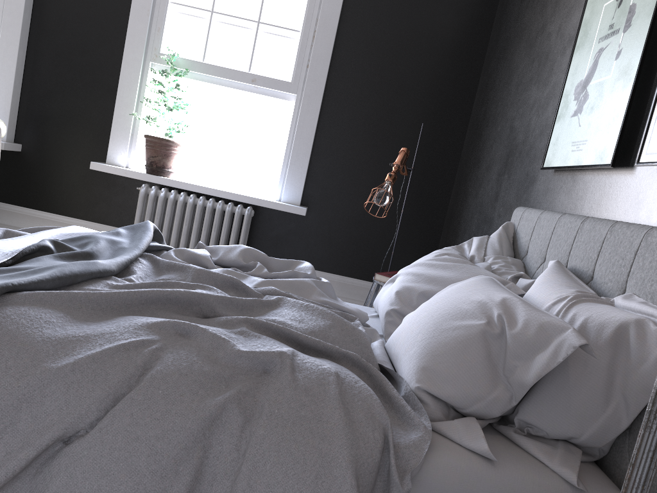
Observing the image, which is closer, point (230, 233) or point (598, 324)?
point (598, 324)

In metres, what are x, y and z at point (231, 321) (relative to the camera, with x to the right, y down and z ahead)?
(-0.33, 0.22, 1.91)

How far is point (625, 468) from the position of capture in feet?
5.34

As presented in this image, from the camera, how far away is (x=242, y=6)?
513 centimetres

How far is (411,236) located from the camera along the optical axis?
217 inches

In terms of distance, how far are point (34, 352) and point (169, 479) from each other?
1.61 ft

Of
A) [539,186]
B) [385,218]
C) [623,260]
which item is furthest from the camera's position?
[385,218]

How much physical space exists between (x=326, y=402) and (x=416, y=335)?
0.47m

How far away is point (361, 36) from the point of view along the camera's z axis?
5.25 m

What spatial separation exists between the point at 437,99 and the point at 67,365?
4.58m

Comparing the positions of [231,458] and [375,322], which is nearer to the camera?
[231,458]

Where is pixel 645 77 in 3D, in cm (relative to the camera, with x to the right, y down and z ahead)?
(130, -74, 233)

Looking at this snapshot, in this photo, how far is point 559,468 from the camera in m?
1.54

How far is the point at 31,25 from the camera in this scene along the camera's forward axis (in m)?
5.24

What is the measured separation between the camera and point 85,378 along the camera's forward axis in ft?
4.76

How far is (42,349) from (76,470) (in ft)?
1.10

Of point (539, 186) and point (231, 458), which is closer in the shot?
point (231, 458)

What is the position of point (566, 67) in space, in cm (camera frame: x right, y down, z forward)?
(135, -108, 322)

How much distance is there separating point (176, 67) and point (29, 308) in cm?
406

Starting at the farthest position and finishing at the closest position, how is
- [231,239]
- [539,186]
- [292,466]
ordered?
[231,239]
[539,186]
[292,466]

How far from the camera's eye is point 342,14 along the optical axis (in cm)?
522

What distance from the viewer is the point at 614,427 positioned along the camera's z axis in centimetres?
161

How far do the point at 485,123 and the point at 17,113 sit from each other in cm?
428
